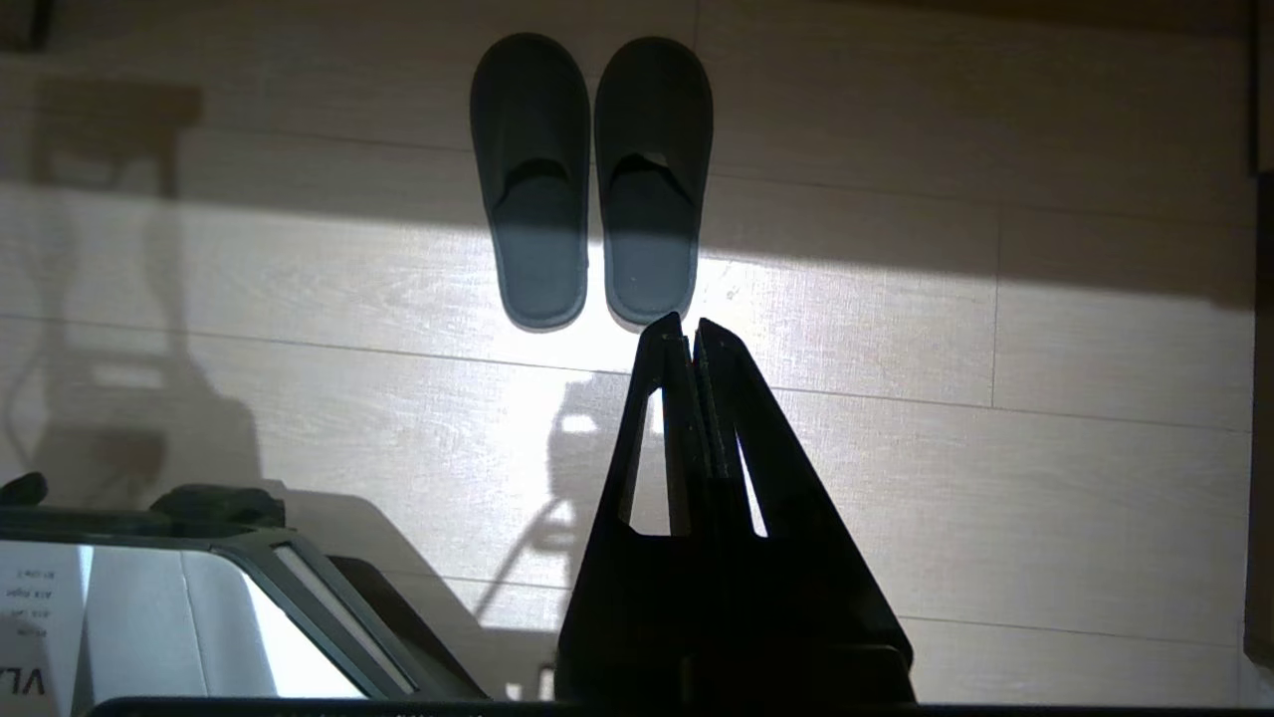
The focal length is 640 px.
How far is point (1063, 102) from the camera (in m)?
0.62
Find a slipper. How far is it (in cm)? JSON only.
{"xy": [529, 98], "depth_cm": 55.7}
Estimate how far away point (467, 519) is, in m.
0.57
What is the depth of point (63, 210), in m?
0.59
